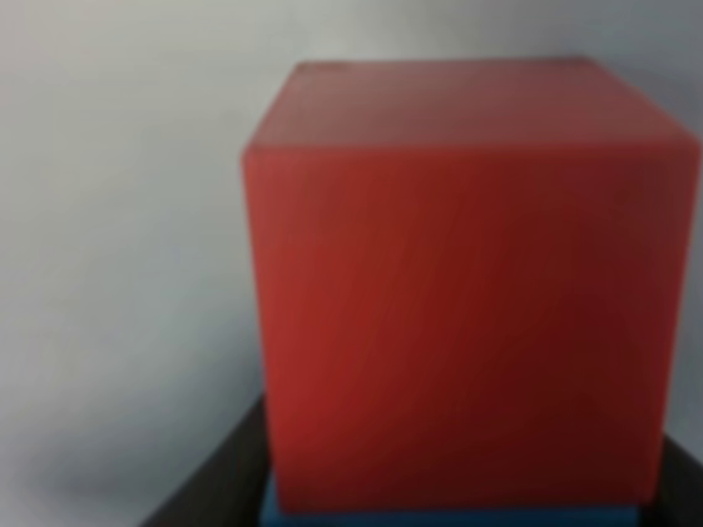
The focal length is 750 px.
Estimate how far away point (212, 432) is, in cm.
12.5
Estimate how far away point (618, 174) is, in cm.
7.0
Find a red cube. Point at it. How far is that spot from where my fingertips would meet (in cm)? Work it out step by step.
Where the fingertips would meet: pixel (427, 425), depth ≈ 12.0 cm
Red cube: pixel (471, 225), depth ≈ 7.1 cm
Forward = object depth - fingertip depth = 7.1 - 12.0 = -4.9 cm
Right of the fingertips ≈ 0.2 cm
Down from the fingertips ≈ -3.1 cm
Straight-line distance = √(forward² + right² + down²) = √((-4.9)² + 0.2² + (-3.1)²) = 5.8 cm
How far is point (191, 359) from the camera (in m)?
0.119
